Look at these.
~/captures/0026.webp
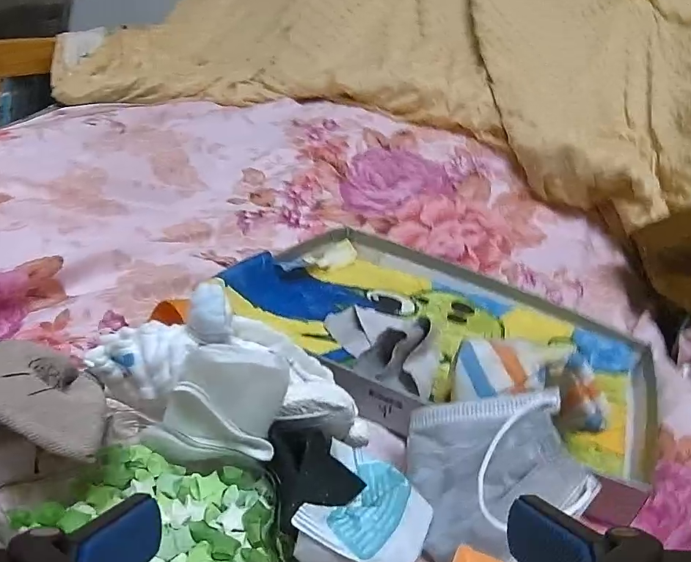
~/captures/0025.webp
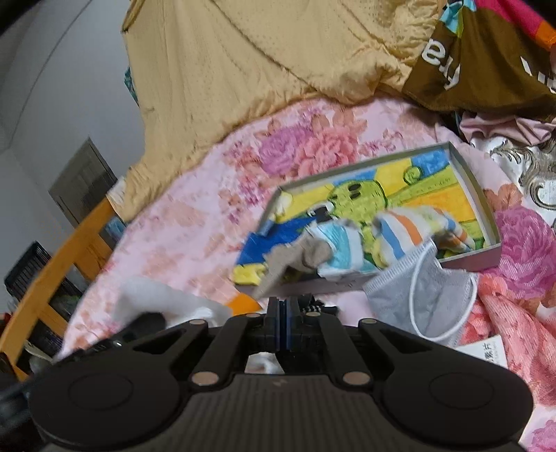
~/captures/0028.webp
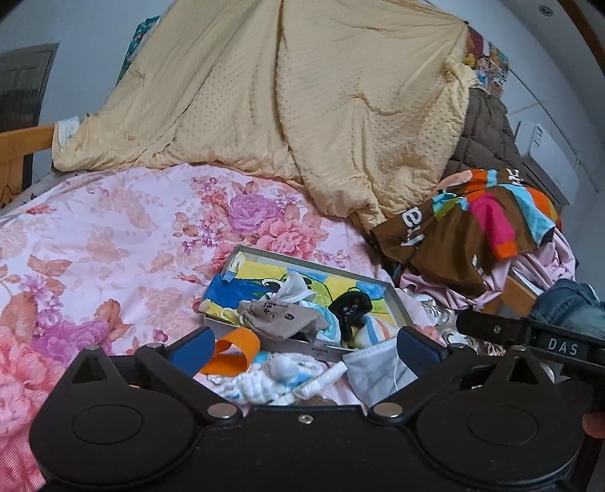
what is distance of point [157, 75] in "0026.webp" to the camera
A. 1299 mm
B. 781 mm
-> B. 781 mm
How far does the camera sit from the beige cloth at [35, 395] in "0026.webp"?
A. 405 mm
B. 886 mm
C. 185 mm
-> C. 185 mm
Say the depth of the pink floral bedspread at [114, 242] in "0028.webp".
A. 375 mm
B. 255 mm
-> A. 375 mm
